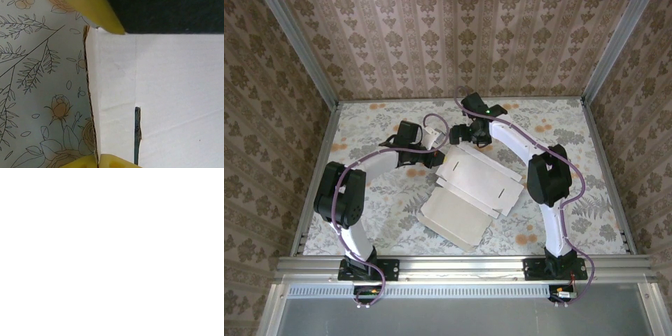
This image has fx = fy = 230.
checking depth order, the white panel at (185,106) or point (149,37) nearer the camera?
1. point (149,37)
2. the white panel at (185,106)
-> 1
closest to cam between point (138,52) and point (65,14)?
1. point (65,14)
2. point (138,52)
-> 2
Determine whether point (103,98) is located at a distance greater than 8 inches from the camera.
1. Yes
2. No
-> 2
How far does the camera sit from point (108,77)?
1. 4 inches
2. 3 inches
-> 1
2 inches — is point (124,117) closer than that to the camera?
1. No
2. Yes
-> 1
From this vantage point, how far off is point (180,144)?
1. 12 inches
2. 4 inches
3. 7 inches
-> 3
